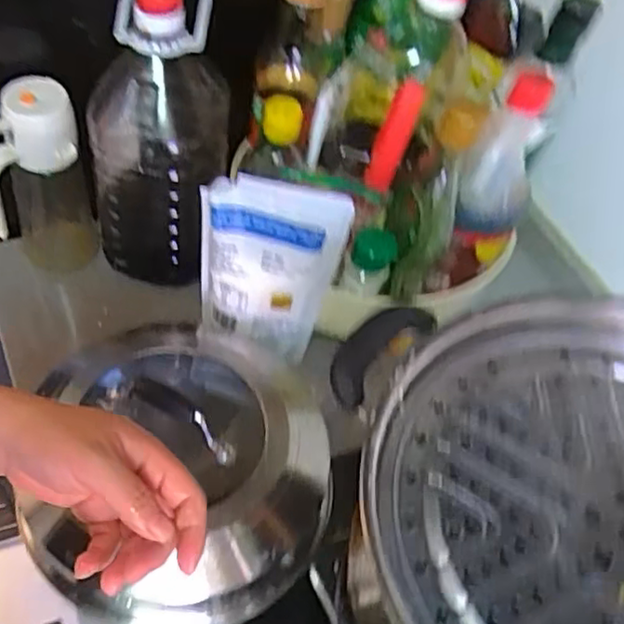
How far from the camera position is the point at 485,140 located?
1.875 feet

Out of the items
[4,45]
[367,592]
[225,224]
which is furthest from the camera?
[4,45]

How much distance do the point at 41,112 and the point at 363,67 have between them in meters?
0.30

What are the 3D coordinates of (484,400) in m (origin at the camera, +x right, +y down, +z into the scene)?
(0.097, 0.053, 0.396)

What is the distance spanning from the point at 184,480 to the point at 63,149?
1.226 ft

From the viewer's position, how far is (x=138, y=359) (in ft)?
1.82

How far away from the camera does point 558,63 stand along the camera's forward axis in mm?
588

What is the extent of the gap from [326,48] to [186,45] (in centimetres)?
16.0

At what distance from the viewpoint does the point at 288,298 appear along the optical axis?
0.58 meters

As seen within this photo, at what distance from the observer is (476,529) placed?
344 mm

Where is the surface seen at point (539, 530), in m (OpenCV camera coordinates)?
(0.117, 0.115, 0.350)

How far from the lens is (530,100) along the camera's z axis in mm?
551

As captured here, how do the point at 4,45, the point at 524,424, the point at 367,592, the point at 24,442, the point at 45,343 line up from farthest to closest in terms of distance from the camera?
the point at 45,343, the point at 4,45, the point at 367,592, the point at 524,424, the point at 24,442

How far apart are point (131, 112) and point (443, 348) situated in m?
0.35

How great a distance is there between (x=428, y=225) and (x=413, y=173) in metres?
0.05

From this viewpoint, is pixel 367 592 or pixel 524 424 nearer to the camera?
pixel 524 424

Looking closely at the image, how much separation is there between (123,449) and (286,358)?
0.31 metres

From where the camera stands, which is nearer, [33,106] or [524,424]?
[524,424]

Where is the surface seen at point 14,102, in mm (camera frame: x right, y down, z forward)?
(-259, -179, 571)

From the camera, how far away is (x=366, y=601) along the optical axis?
0.44 meters

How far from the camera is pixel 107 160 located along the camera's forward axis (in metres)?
0.60

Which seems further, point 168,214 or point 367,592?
point 168,214

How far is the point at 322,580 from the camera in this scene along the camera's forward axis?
52.7 cm
